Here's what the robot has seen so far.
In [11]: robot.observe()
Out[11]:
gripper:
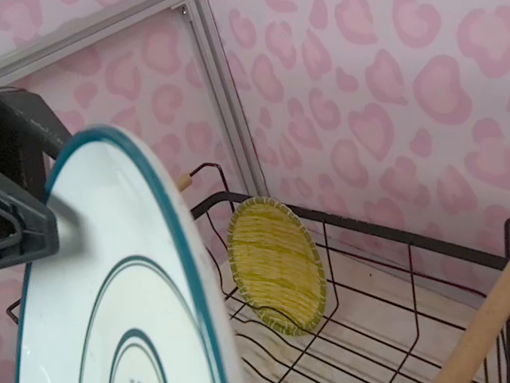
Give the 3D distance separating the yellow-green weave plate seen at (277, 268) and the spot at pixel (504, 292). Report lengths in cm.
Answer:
34.6 centimetres.
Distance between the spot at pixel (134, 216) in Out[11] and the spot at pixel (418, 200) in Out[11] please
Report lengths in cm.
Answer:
57.2 centimetres.
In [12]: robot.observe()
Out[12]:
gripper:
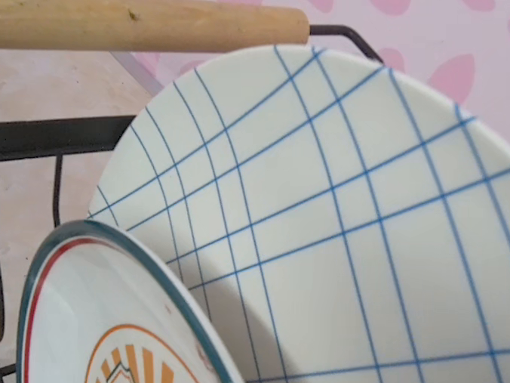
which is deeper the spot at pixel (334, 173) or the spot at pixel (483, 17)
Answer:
The spot at pixel (483, 17).
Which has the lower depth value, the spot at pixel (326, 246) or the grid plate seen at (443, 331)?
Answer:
The grid plate seen at (443, 331).
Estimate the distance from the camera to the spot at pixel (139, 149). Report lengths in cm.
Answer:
20.0 centimetres.
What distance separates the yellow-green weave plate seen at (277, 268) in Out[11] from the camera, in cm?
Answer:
66.3 centimetres.
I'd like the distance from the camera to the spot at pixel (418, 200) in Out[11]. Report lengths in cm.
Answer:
65.3 centimetres.
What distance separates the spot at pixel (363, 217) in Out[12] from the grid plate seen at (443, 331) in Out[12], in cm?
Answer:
3.3 centimetres.
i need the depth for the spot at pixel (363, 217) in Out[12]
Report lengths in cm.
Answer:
13.2 centimetres.
